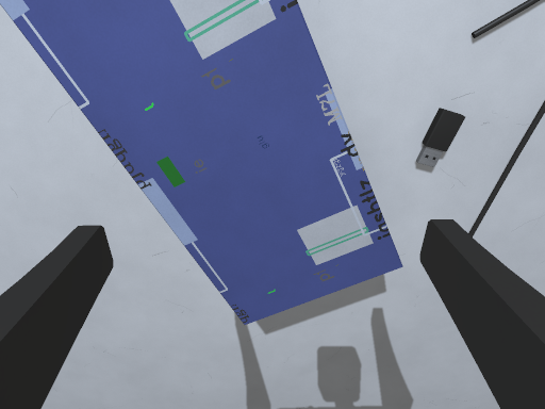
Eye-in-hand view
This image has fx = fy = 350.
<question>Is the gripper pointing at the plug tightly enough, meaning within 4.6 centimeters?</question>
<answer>No</answer>
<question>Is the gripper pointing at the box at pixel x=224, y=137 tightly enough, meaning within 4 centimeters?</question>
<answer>Yes</answer>
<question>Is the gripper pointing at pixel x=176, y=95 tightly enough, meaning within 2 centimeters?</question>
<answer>No</answer>
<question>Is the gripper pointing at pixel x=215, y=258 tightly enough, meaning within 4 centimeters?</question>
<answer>No</answer>
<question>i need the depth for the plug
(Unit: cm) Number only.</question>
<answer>21.9</answer>
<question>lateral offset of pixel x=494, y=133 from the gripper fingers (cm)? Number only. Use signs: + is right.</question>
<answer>14.7</answer>
